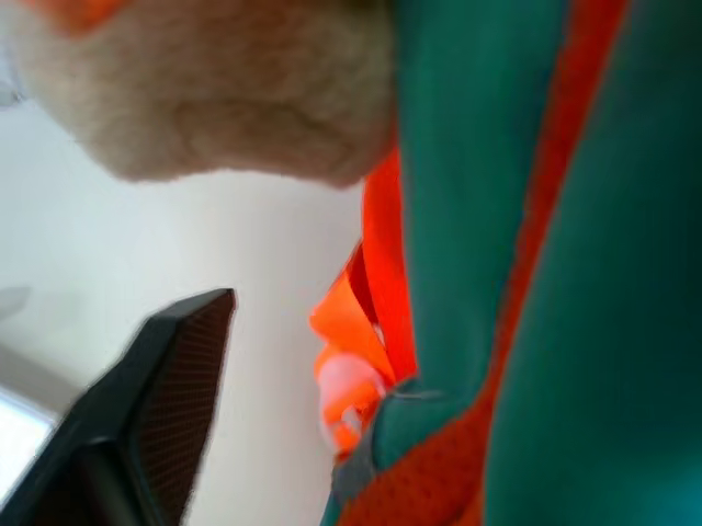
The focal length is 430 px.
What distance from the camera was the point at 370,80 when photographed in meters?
0.063

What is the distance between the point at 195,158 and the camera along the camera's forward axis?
69 millimetres

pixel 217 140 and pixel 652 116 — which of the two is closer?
pixel 652 116

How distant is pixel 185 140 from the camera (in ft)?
0.217

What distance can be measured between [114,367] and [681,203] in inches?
3.02

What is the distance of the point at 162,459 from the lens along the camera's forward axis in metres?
0.064

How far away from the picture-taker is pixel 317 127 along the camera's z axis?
2.58 inches

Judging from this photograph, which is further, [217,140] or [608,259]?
[217,140]

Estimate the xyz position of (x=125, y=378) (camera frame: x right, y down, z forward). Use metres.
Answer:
(-0.033, 0.018, 0.065)

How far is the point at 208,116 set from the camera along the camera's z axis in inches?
2.51

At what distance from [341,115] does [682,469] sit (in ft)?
0.192

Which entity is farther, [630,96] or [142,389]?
[142,389]

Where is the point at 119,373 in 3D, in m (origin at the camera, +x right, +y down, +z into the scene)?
(-0.035, 0.017, 0.067)

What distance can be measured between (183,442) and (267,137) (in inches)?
1.99

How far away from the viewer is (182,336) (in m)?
0.072

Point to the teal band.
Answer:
(570, 275)

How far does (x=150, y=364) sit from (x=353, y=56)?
0.055 meters

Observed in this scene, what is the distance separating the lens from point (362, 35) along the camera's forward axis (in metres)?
0.061
